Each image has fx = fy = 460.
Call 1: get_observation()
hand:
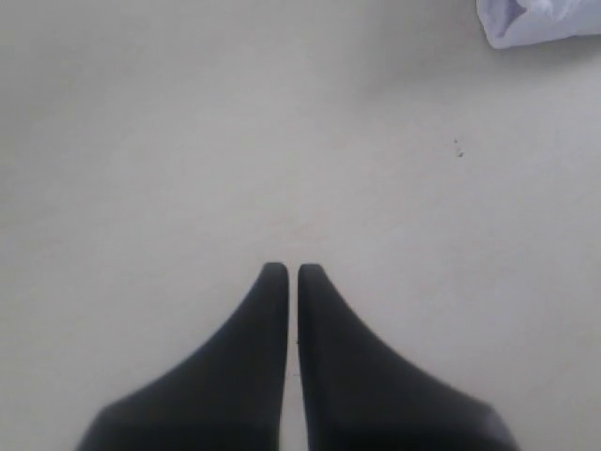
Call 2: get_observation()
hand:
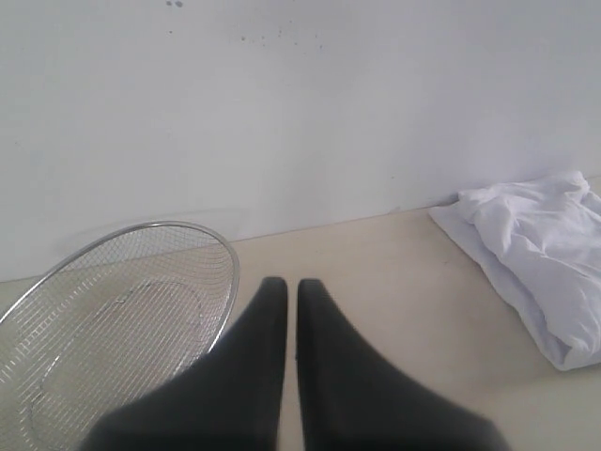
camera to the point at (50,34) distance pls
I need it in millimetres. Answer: 442mm
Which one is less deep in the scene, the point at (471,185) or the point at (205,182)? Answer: the point at (205,182)
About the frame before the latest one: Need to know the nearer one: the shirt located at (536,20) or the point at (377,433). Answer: the point at (377,433)
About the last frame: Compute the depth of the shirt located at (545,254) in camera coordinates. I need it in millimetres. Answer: 600mm
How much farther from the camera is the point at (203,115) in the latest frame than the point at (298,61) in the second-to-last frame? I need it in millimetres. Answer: 245mm
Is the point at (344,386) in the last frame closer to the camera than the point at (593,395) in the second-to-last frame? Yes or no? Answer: yes
